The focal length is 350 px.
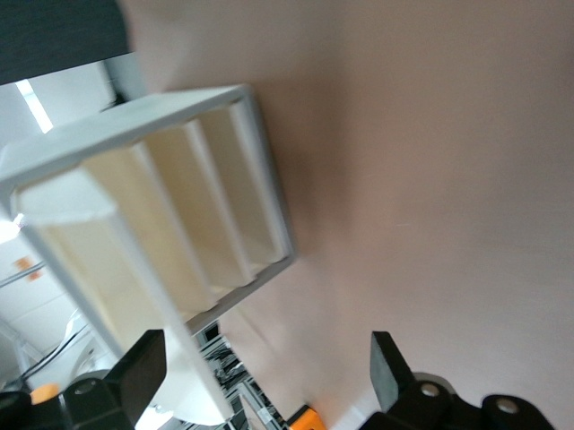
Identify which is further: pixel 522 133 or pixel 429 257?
pixel 429 257

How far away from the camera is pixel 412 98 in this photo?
0.270m

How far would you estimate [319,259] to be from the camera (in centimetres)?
51.1

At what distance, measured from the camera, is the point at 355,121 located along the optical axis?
0.327 metres

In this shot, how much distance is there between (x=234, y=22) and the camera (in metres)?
0.404

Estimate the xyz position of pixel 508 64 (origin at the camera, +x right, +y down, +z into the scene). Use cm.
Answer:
(13.2, -9.3, 20.7)

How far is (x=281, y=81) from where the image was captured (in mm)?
387

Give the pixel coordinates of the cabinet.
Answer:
(188, 215)

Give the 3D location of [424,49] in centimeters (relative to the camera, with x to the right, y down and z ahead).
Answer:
(9.5, -11.9, 24.3)

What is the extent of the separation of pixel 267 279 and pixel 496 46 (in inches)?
16.57

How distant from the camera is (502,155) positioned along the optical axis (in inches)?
9.27

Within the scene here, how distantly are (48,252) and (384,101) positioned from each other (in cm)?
35.2

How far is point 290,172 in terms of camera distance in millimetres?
463

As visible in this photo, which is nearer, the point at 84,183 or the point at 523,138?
the point at 523,138

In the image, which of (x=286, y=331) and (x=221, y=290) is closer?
(x=221, y=290)

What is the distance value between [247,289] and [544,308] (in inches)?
14.53

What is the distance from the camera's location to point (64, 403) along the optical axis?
0.324ft

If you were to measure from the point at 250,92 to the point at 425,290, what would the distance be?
31.5 cm
